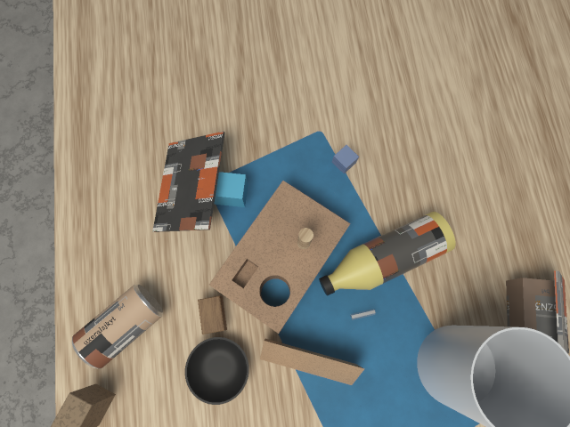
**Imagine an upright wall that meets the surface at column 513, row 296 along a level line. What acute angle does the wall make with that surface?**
~0°.

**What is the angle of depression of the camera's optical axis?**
~76°.

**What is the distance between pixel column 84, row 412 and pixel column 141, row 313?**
~145 millimetres.

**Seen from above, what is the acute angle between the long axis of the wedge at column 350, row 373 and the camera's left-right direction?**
~15°.

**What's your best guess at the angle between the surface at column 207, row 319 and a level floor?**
~0°.

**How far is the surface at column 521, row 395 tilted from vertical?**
~0°.

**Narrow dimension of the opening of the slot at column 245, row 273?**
~22 millimetres.

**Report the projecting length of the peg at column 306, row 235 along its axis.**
~62 millimetres.

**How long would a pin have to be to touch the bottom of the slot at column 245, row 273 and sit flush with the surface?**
~24 millimetres.

